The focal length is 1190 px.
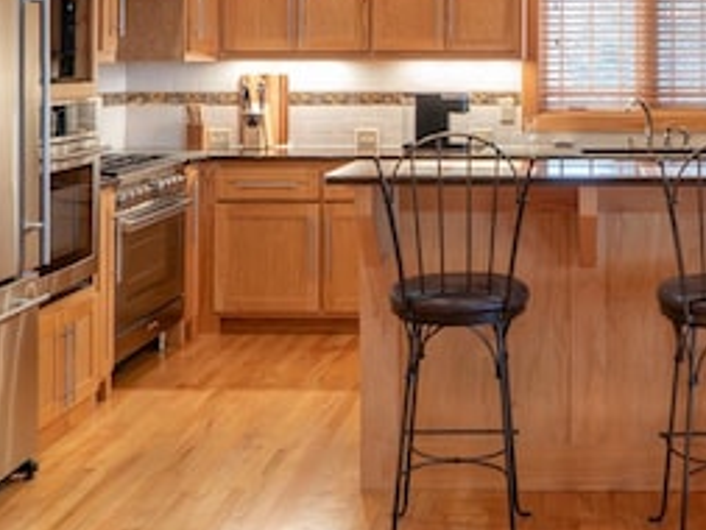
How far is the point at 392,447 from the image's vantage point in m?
3.92

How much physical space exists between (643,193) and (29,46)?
2.03 m

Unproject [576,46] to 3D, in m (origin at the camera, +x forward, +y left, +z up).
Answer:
(6.54, -1.25, 1.24)

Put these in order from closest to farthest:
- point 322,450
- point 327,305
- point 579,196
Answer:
point 579,196 < point 322,450 < point 327,305

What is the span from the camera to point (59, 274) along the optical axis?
4.48 metres

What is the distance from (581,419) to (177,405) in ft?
6.39

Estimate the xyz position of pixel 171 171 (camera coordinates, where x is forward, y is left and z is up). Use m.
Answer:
(5.83, 0.84, 0.45)

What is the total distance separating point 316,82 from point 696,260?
3.52 metres

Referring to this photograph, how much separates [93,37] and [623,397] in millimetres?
2506

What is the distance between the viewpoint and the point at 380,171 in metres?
3.58

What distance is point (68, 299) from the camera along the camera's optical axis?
15.2 ft

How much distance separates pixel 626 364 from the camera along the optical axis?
379cm

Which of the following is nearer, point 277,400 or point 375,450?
point 375,450

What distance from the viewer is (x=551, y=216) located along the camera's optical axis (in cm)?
374

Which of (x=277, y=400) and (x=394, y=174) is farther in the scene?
(x=277, y=400)

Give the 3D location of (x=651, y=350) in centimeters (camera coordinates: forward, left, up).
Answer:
(377, -96, -28)

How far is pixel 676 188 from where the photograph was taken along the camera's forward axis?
3.50 metres

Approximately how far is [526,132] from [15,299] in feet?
11.0

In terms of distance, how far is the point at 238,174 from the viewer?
627 centimetres

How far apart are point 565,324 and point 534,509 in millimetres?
583

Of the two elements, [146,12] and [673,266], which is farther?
[146,12]

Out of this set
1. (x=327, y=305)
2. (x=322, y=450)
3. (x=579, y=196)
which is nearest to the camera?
(x=579, y=196)

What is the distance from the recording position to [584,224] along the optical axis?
3.59 meters
